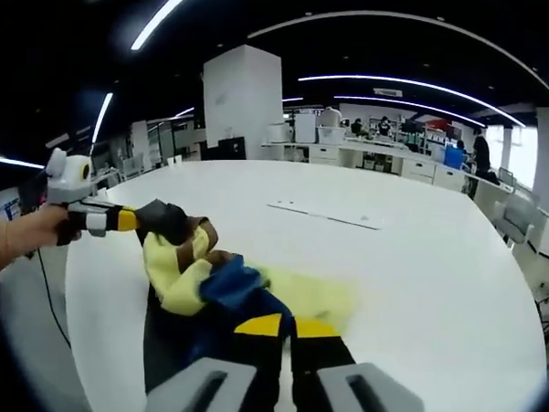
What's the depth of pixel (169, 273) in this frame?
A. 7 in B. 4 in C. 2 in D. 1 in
A
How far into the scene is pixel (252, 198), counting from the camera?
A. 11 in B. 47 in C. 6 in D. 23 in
D
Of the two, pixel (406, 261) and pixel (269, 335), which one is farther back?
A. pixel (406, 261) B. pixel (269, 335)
A
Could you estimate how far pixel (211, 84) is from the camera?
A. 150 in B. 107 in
B
